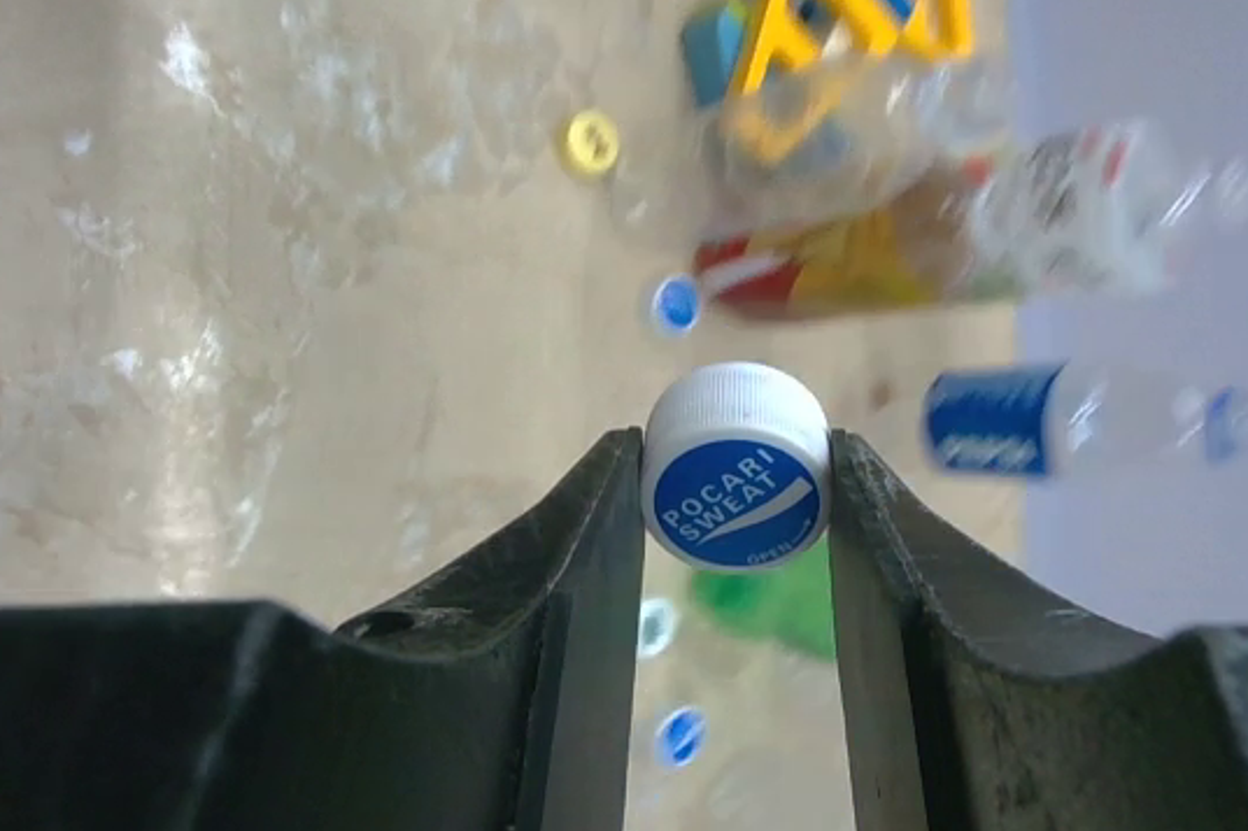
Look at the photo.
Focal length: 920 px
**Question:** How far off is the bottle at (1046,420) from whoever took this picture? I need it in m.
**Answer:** 0.46 m.

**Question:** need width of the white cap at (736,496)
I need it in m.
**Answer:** 0.03 m.

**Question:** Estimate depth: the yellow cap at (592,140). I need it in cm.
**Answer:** 44 cm.

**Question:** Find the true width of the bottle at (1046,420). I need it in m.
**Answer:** 0.06 m.

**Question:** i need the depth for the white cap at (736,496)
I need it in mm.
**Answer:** 132 mm.

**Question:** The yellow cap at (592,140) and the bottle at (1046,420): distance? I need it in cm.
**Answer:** 26 cm.

